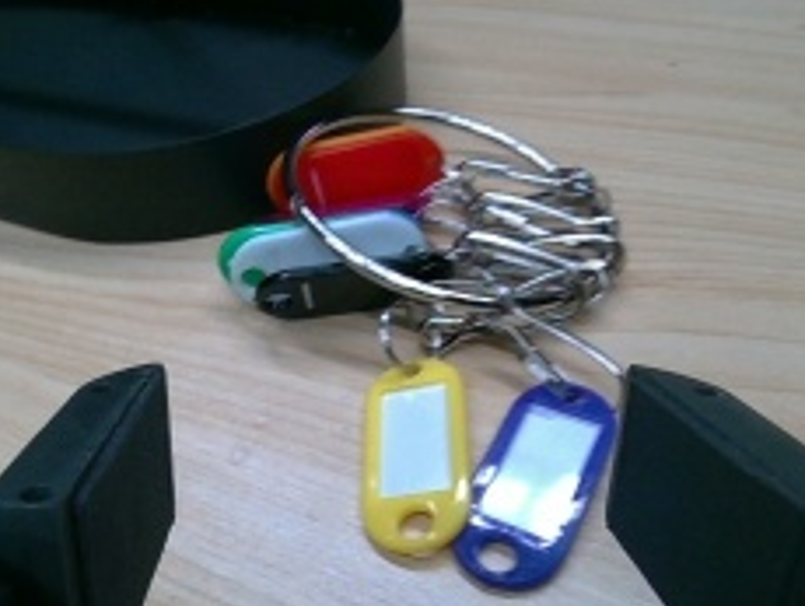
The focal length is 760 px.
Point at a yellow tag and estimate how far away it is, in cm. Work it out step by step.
Position in the image: (418, 457)
Edge pixels: (365, 457), (467, 457)
Size in the image = 467 − 365 = 102 px
True size ≈ 2.0 cm
Depth = focal length × true size ÷ size in the image = 760 × 2.0 ÷ 102 = 14.9 cm
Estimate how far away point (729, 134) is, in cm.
22.9
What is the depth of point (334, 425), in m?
0.17
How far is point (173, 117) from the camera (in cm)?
27.3
